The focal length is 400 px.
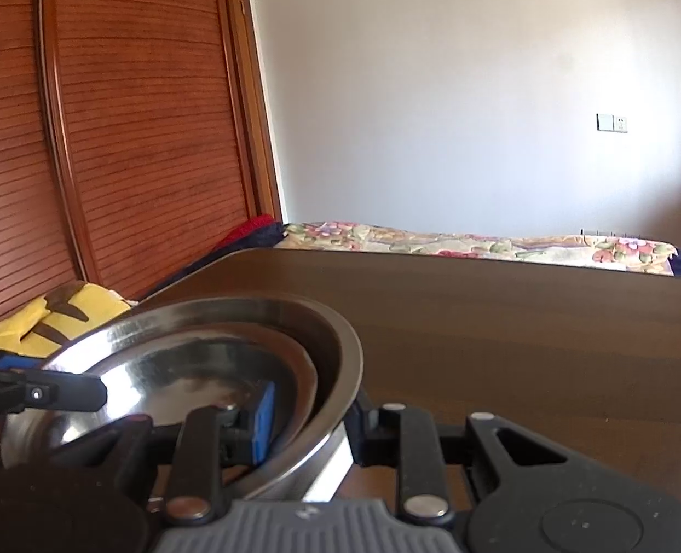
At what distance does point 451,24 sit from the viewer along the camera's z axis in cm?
171.9

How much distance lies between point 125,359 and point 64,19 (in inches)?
39.67

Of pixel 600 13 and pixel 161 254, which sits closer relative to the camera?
pixel 161 254

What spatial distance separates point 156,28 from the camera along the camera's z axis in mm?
938

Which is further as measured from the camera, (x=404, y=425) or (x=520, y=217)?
(x=520, y=217)

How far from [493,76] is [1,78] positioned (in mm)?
1987

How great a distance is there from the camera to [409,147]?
207.6 centimetres

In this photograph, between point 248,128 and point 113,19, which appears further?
point 248,128

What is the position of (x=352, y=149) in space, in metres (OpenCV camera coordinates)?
(0.073, -0.716, 2.209)

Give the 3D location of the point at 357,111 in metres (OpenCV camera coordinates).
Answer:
(0.103, -0.916, 2.115)

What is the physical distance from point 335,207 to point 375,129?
53.0 centimetres

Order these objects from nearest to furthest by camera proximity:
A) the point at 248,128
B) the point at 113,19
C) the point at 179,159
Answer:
the point at 113,19 → the point at 179,159 → the point at 248,128

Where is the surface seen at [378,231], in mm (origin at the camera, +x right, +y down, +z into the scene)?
(143, -170, 1505)

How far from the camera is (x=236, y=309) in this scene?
0.637ft

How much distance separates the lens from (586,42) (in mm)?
1454

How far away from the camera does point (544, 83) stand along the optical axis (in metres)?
1.642

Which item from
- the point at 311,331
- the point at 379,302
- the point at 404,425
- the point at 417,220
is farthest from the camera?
the point at 417,220

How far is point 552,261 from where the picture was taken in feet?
3.637

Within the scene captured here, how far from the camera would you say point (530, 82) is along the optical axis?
1671 mm

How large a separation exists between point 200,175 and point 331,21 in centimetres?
141.7

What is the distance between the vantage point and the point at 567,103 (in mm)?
1628

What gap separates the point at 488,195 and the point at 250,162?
124.2 cm

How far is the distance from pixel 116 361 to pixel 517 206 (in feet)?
6.819
